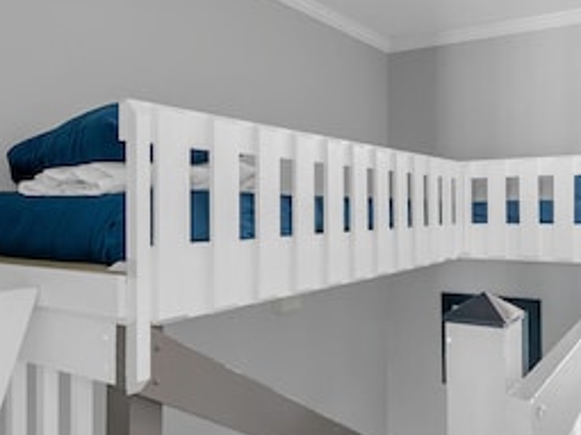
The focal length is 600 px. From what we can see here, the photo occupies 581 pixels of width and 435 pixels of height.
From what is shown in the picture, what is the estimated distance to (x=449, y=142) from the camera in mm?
3743

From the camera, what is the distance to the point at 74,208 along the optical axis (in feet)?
4.30

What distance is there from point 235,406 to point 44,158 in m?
0.76

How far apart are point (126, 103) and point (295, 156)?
1.65 ft

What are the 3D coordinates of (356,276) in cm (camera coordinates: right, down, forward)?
(22, 19, 185)

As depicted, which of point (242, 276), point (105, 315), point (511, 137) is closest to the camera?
point (105, 315)

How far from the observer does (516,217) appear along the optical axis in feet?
8.66

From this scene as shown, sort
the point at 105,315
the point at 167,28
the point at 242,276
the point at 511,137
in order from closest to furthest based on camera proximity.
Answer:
1. the point at 105,315
2. the point at 242,276
3. the point at 167,28
4. the point at 511,137

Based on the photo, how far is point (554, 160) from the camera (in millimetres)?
2498

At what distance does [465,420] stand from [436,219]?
1.77 metres

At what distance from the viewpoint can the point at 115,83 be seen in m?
2.29

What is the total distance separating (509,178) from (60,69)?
1.99m

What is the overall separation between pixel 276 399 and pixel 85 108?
1319mm

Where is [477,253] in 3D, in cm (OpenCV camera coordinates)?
(89, 17, 269)

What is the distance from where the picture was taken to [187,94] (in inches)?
102

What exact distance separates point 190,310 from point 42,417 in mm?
364

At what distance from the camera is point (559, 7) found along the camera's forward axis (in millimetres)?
3210

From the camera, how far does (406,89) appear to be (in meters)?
3.94

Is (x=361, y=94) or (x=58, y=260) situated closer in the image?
(x=58, y=260)

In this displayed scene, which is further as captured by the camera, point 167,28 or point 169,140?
point 167,28

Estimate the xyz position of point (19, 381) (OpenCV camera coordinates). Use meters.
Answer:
(-0.58, 0.37, 1.42)

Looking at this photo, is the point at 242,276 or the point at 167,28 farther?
the point at 167,28

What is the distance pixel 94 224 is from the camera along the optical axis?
1247mm
